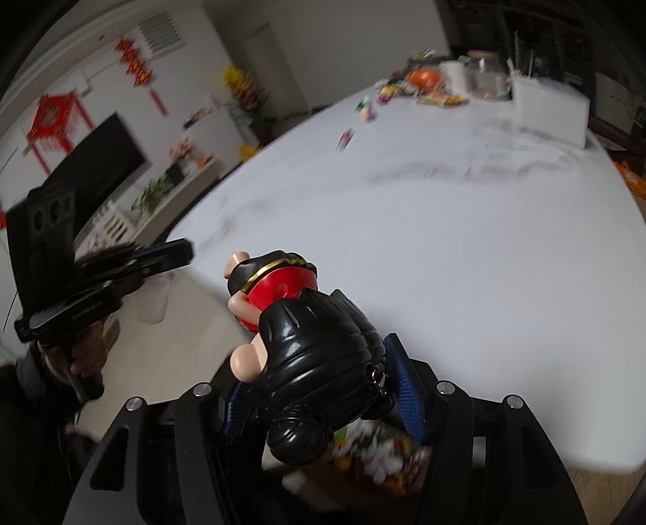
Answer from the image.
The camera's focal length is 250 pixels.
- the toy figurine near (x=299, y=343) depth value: 7.9 cm
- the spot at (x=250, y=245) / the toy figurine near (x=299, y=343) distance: 24.1 cm
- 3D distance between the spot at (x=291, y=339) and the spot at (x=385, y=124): 49.0 cm
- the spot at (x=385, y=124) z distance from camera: 41.7 cm
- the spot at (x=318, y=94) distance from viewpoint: 313.1 cm
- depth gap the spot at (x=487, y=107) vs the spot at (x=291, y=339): 30.1 cm
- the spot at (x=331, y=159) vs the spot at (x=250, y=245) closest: the spot at (x=250, y=245)
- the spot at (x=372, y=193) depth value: 28.0 cm
